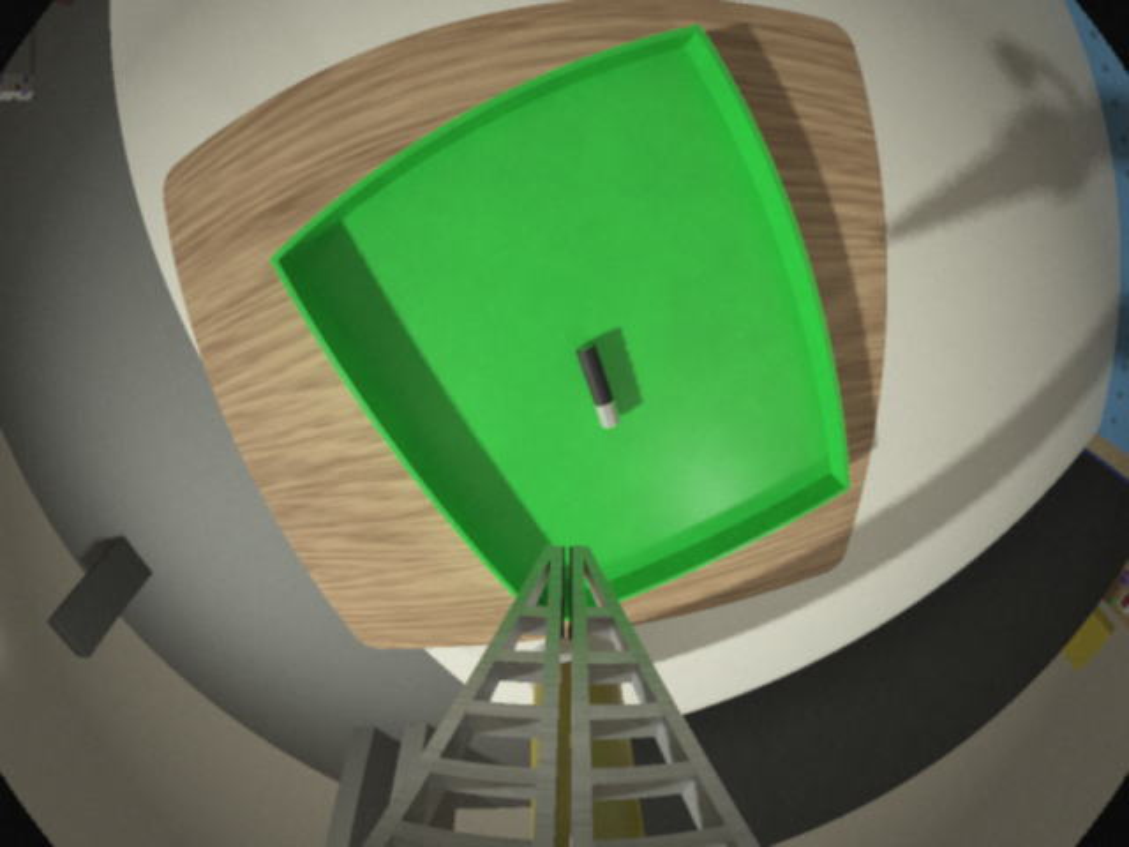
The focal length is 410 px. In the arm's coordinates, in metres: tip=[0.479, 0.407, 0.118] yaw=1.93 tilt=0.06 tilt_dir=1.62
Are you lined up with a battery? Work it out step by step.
Battery: pixel (598, 385)
Where the gripper would land: (557, 403)
Gap right in the picture ≈ 0.020 m
Gap up in the picture ≈ 0.014 m
Picture right, in the arm's axes = (cos(yaw), sin(yaw)) = (cos(1.93), sin(1.93)) = (-0.352, 0.936)
Picture up, in the arm's axes = (-sin(yaw), cos(yaw)) = (-0.936, -0.352)
Move = gap right · picture right + gap up · picture up = 0.020 · (-0.352, 0.936) + 0.014 · (-0.936, -0.352) = (-0.020, 0.014) m
Target = tip + move = (0.479, 0.407) + (-0.020, 0.014) = (0.459, 0.421) m
Distance to move = √((-0.020)² + 0.014²) = 0.024 m
Lined up (within 0.02 m)? 0.024 ≥ 0.02, so no
